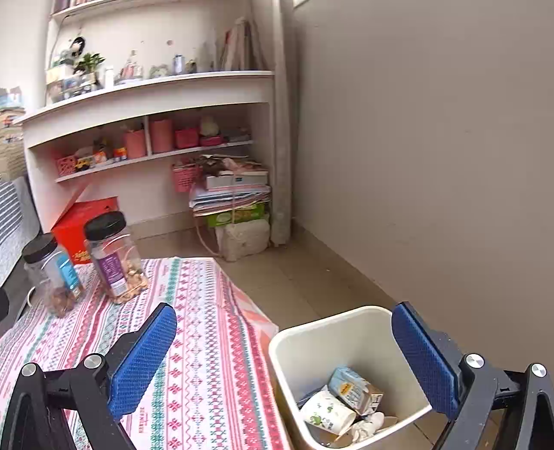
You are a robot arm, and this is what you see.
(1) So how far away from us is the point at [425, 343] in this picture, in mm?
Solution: Depth: 75 mm.
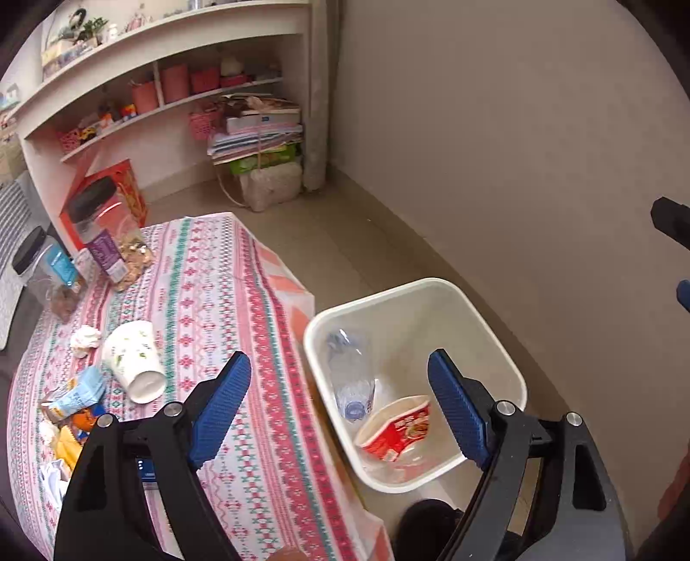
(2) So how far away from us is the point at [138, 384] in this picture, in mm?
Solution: Depth: 207 mm.
